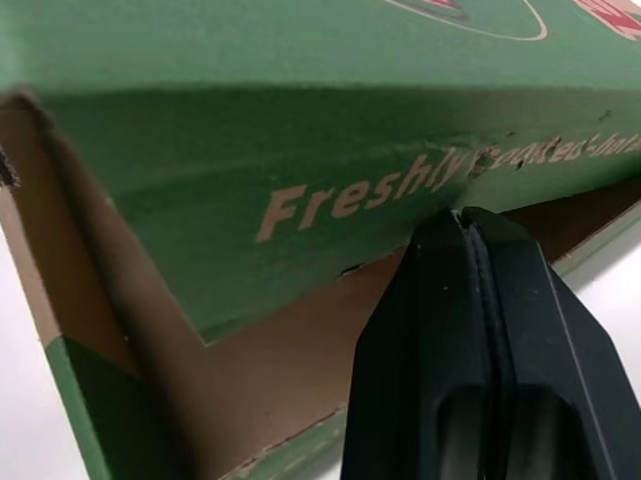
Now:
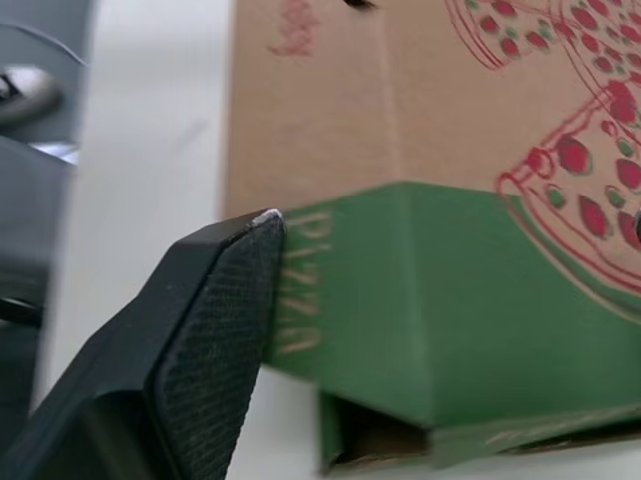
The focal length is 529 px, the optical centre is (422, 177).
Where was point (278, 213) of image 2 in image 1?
out of view
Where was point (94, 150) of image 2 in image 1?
out of view
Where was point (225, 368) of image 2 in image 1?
on the gripper
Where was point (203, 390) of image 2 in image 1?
on the gripper
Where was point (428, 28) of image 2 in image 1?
out of view
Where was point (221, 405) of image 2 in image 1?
on the gripper
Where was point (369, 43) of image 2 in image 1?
out of view
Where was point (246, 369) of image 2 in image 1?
on the gripper
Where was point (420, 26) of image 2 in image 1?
out of view
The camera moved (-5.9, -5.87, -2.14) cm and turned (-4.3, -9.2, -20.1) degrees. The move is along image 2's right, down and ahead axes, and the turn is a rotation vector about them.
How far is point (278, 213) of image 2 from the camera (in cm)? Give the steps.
Match in image 1: out of view, so can't triangulate
Depth by eye ~ 10.7 cm
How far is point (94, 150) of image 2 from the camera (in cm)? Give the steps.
Match in image 1: out of view, so can't triangulate
Depth by eye ~ 22.4 cm
